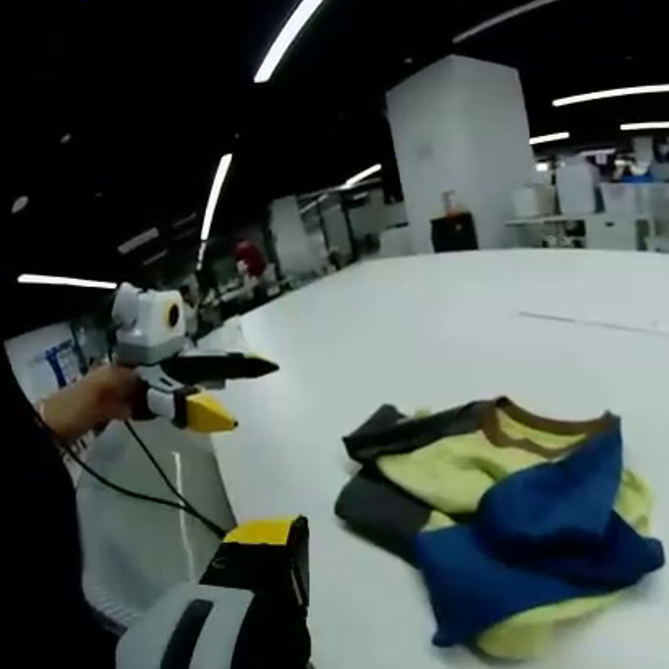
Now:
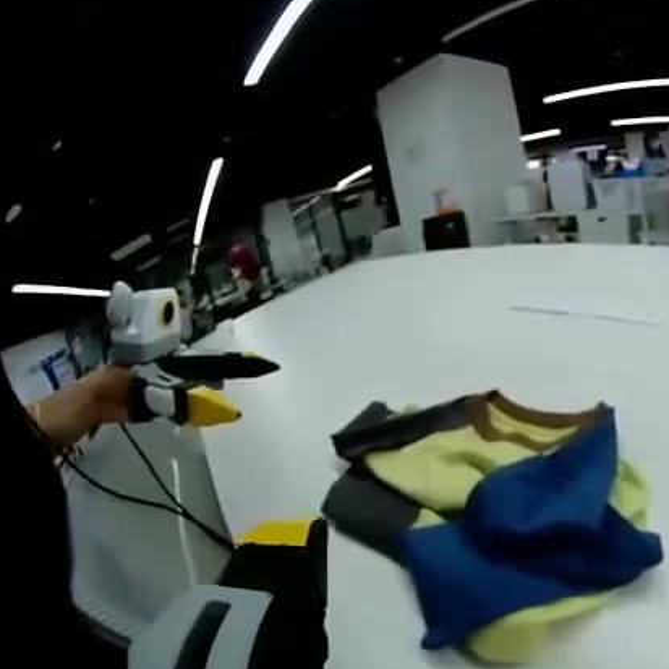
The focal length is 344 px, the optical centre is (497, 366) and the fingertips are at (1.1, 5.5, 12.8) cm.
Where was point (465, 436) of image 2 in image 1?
[475, 441]
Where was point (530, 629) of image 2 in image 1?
[537, 628]
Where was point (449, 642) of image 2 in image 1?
[459, 640]
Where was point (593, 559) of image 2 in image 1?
[598, 563]
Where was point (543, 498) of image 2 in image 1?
[551, 503]
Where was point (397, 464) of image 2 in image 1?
[408, 467]
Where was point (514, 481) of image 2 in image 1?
[524, 487]
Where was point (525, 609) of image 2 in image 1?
[533, 609]
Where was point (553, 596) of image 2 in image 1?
[559, 597]
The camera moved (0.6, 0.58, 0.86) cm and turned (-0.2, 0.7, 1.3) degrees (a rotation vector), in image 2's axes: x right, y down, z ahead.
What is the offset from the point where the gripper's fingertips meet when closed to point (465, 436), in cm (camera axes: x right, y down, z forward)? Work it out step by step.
Match in image 1: (475, 441)
Lens distortion: small
With the camera's turn undone = (475, 441) rotated by (0.2, -0.7, -1.3) degrees = (472, 440)
Parallax in x = 472 − 465 = 7 px, too small to triangulate
Depth ≈ 32.2 cm
Right of the camera = (x − centre x) × depth ÷ focal length = (465 − 497) × 32.2 ÷ 344 = -3.0 cm
Down from the camera = (y − centre y) × depth ÷ focal length = (436 − 366) × 32.2 ÷ 344 = 6.6 cm
Offset = (right, down, depth) − fingertips = (-3.0, 6.6, 32.2) − (1.1, 5.5, 12.8) = (-4.1, 1.1, 19.4) cm
Between the fingers? no
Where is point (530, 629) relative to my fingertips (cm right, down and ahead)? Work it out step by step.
Match in image 1: (537, 628)
Lens distortion: too large to triangulate
Depth ≈ 14.1 cm
Right of the camera ≈ 1.7 cm
Down from the camera ≈ 13.7 cm
Offset = (right, down, depth) − fingertips = (1.7, 13.7, 14.1) − (1.1, 5.5, 12.8) = (0.6, 8.2, 1.3) cm
Between the fingers? no
